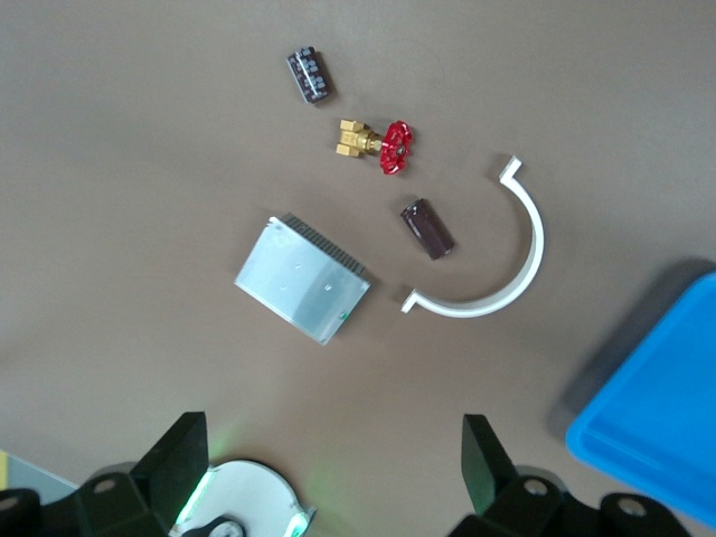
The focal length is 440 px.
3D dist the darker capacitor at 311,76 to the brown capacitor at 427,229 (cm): 19
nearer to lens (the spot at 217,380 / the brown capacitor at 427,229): brown capacitor at 427,229
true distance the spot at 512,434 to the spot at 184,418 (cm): 49
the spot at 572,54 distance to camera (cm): 39
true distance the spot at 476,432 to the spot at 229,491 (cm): 59
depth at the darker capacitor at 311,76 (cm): 42
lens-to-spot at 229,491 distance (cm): 61
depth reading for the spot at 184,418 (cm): 15
